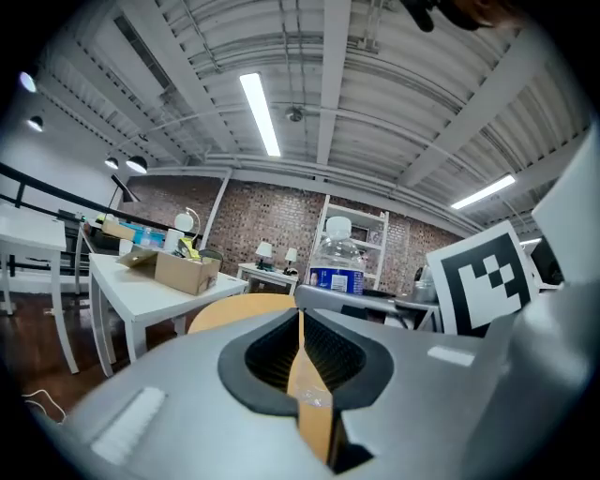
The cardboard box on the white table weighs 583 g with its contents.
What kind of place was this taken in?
It is an indoor room with white tables, a brick wall and a white ceiling with exposed beams and pipes.

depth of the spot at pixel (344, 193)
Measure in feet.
Seen from the camera, the spot at pixel (344, 193) lies at a depth of 8.6 feet.

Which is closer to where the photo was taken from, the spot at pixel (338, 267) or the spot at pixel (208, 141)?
Looking at the spot at pixel (338, 267) and the spot at pixel (208, 141), what sits nearer the lens is the spot at pixel (338, 267).

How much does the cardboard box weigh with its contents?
583 g

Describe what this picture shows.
A wide-angle view from a gripper shows a clear plastic bottle with a white cap, a cardboard box on a white table, lamps near a brick wall, and a black-and-white square marker.

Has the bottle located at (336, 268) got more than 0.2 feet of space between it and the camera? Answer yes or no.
yes

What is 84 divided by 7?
84 divided by 7 is 12.

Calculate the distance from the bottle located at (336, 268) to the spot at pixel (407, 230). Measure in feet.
Going straight from the bottle located at (336, 268) to the spot at pixel (407, 230) covers 10.4 feet.

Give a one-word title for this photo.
Workshop

